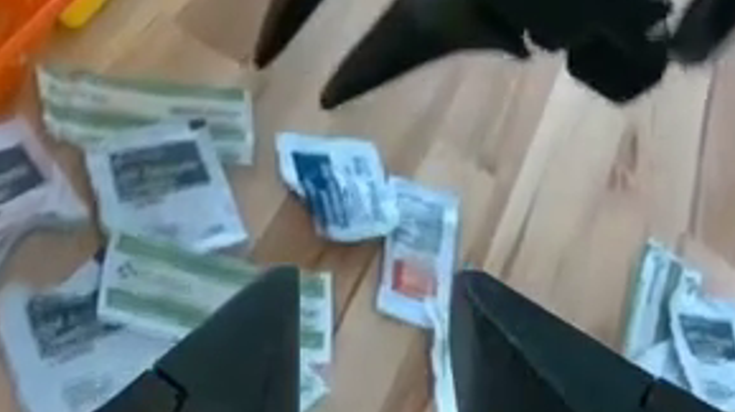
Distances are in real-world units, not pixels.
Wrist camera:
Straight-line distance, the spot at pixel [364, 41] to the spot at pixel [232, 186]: 3.0in.
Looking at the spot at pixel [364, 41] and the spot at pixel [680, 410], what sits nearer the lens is the spot at pixel [680, 410].
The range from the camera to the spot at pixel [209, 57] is 13.7in.
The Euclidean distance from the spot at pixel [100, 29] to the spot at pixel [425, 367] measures 7.5in.
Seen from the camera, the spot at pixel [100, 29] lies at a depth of 13.0in.
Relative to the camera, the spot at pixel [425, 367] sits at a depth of 12.8in.
